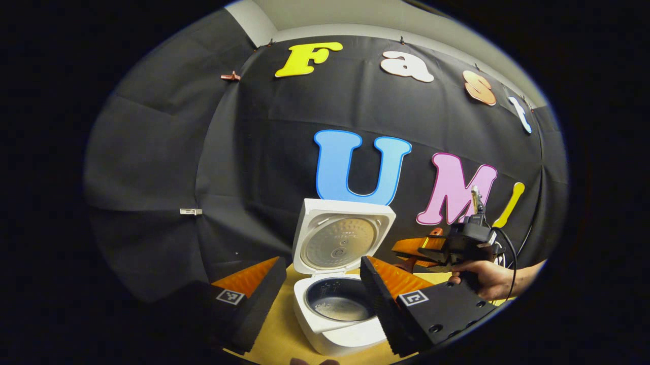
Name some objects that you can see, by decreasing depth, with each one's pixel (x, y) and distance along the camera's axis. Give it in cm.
- blue letter: [336, 147]; 54.4 cm
- pink letter: [449, 184]; 47.2 cm
- white rice cooker: [333, 308]; 35.0 cm

